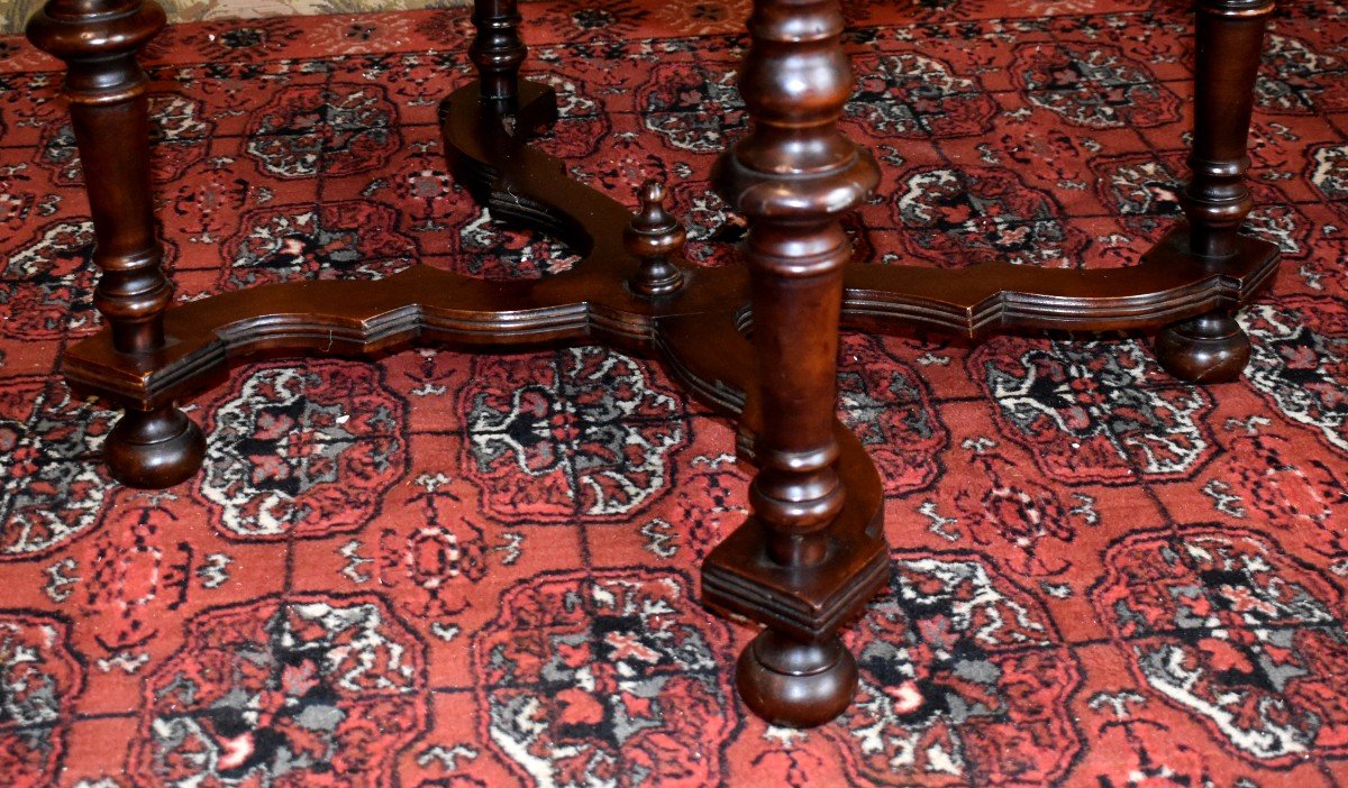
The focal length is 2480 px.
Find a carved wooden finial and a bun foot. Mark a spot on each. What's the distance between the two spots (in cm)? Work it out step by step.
Carved wooden finial: at (655, 244), depth ≈ 186.4 cm
Bun foot: at (795, 679), depth ≈ 158.6 cm
Offset in the image plane ≈ 30.9 cm
Depth offset = 186.4 − 158.6 = 27.8 cm
Total distance = √(offset in the image plane² + depth offset²) = √(30.9² + 27.8²) = 41.6 cm
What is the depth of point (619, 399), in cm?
196.4
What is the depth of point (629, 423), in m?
1.926
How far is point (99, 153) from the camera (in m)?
1.725
